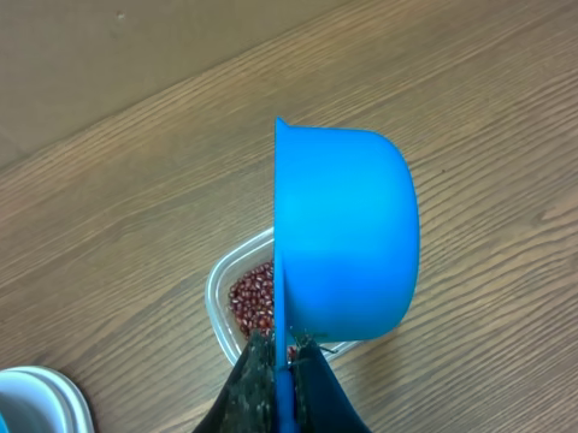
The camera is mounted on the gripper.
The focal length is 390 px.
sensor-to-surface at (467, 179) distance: 16.4 in
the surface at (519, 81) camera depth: 18.0 in
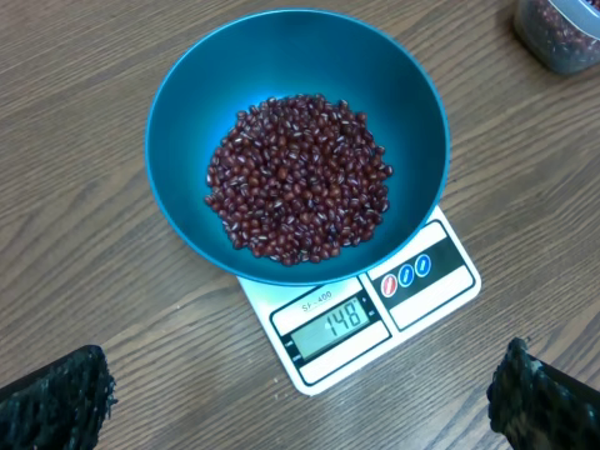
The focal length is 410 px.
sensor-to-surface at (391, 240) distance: 9.4 in
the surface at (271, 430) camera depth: 10.8 in
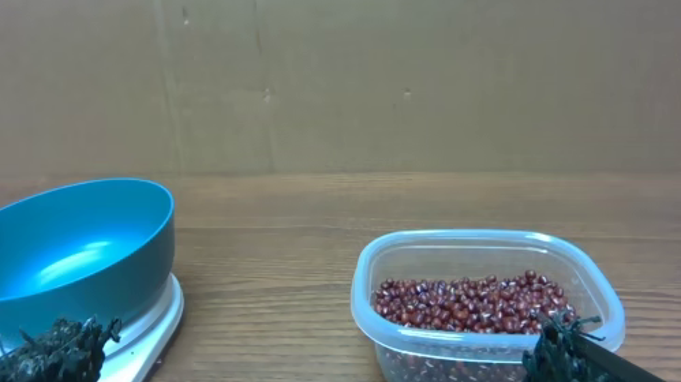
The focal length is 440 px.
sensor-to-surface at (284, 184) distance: 24.2 in
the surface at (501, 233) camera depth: 13.5 in
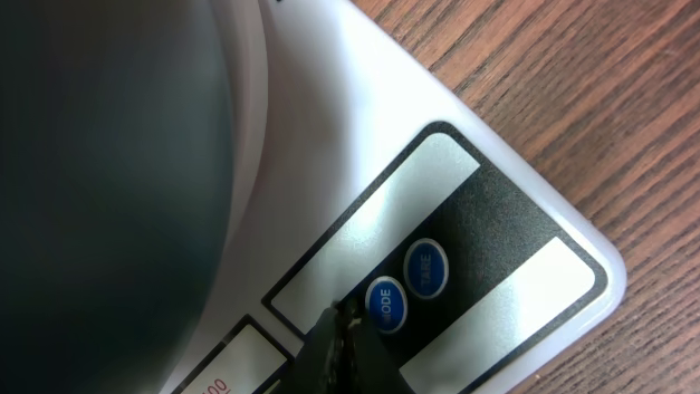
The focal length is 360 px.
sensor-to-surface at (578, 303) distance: 3.3 in
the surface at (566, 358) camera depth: 3.9 in
